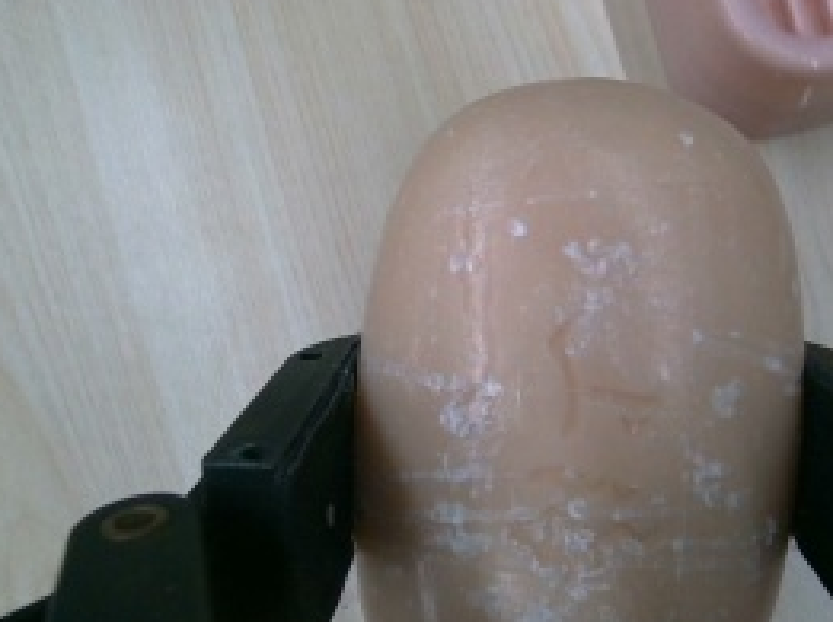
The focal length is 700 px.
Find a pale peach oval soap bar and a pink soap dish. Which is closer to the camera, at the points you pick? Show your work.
Pale peach oval soap bar: pixel (579, 406), depth ~ 6.8 cm
Pink soap dish: pixel (809, 36), depth ~ 14.0 cm
Depths: 6.8 < 14.0
Closer to the camera: pale peach oval soap bar
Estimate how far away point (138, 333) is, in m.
0.16
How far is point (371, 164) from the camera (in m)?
0.17
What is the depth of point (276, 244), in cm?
16.4
